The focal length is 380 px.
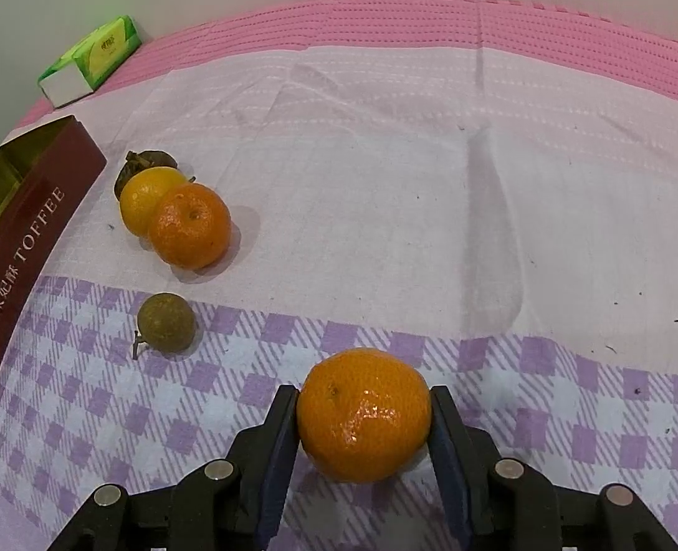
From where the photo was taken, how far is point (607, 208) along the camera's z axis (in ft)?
0.490

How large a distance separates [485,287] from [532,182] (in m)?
0.069

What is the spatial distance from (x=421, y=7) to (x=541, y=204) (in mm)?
280

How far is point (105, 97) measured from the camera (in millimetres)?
352

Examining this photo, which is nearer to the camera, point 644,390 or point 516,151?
point 644,390

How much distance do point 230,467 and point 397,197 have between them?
0.441ft

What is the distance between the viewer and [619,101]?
0.194 m

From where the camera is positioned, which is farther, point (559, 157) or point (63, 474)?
point (559, 157)

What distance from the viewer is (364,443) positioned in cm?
9.0

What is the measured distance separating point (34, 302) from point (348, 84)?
0.251 metres

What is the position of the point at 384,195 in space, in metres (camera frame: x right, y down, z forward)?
(0.021, -0.037, 0.174)

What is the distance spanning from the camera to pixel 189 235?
0.502 ft

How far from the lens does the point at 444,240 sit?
154 millimetres

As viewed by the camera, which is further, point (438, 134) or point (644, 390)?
point (438, 134)

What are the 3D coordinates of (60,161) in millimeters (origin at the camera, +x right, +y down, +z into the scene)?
(-198, -84, 210)

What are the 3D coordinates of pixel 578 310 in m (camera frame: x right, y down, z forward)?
(0.092, 0.013, 0.127)

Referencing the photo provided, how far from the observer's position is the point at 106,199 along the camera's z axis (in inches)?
8.83

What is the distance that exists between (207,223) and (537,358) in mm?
137

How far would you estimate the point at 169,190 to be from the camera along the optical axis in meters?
0.161

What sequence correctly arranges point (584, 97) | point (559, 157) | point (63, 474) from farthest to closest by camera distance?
point (584, 97) > point (559, 157) > point (63, 474)

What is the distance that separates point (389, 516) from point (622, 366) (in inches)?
3.94

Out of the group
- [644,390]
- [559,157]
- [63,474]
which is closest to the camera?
[644,390]

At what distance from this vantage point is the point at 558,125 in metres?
0.185
